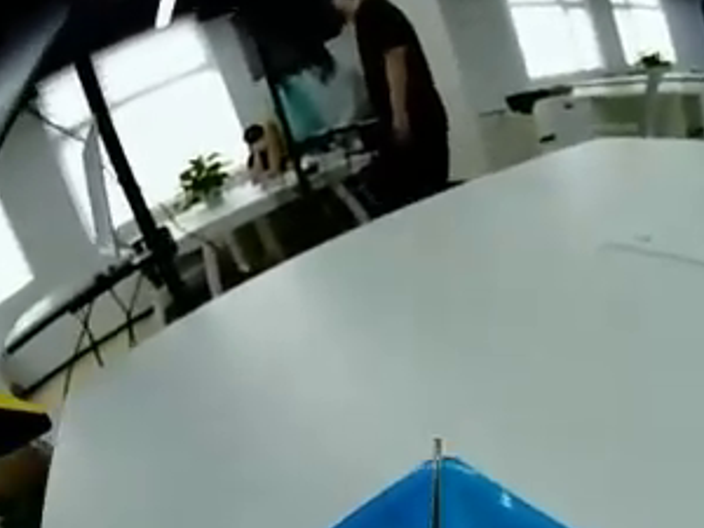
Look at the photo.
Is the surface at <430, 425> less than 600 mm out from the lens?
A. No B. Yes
B

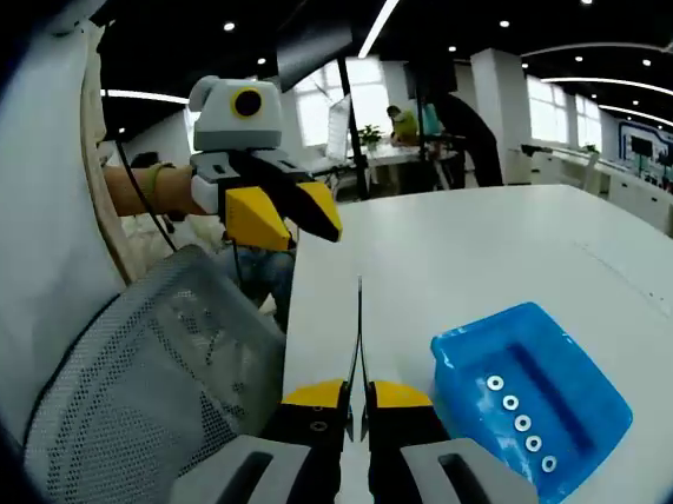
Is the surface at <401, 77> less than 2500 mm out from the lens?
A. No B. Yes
A

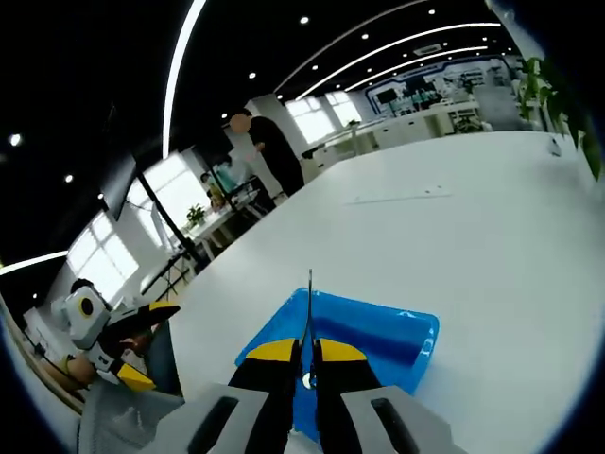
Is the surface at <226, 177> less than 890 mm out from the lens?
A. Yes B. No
B

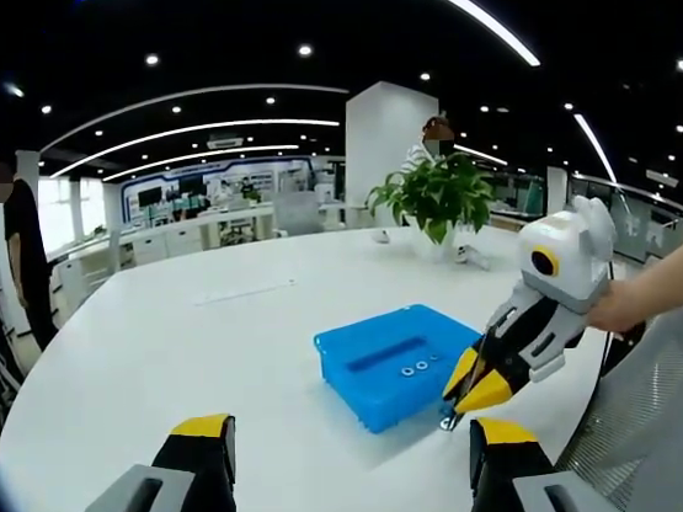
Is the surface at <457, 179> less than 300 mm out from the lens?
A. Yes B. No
B

